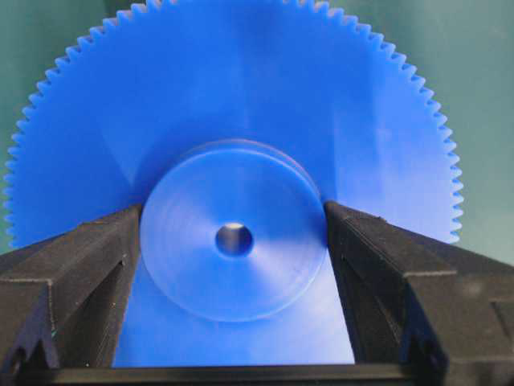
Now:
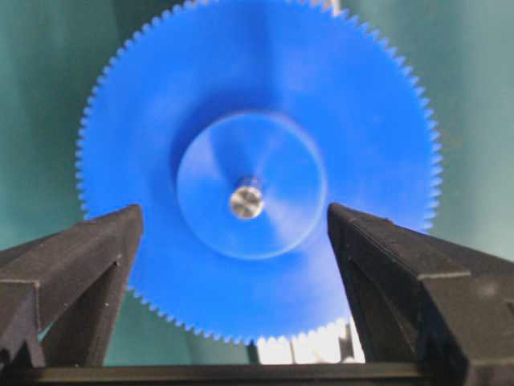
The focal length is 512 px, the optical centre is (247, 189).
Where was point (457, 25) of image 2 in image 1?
[422, 32]
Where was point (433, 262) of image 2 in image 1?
on the gripper
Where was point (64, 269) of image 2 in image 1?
on the gripper
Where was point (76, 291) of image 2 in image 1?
on the gripper
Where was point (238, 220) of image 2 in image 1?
moved
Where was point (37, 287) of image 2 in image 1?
on the gripper
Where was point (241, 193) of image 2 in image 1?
moved
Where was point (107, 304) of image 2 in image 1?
on the gripper
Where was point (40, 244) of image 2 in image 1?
on the gripper
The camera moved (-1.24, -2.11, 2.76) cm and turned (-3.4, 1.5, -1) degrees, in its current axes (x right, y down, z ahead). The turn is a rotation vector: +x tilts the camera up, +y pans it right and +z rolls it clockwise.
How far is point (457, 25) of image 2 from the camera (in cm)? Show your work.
In image 1: (422, 32)
Lens distortion: small
With the camera's turn undone = (422, 32) rotated by (3.4, -1.5, 1) degrees = (413, 3)
Shift in x = 413 - 457 = -44 px
Pixels from centre = 413 - 247 = 166 px
Depth = (focal length × move right - pixels from centre × move ahead) / shift = (512 × (-1.24) - 166 × 2.76) / (-44) = (-634.88 - 458.16) / (-44) = -1093.04 / (-44) = 24.8 cm
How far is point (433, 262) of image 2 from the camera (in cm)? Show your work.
In image 1: it moves with the camera, so can't triangulate
Depth ≈ 10.2 cm
